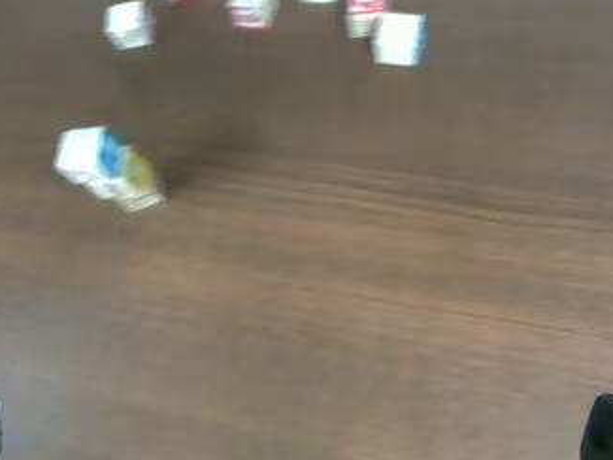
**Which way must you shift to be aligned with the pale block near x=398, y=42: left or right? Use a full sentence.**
To reach the pale block near x=398, y=42, the hand has to go right.

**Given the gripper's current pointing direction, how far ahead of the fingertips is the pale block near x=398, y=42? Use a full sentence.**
Counting only the direction the gripper points, the pale block near x=398, y=42 is ahead of the jaw tips by 17.2 in.

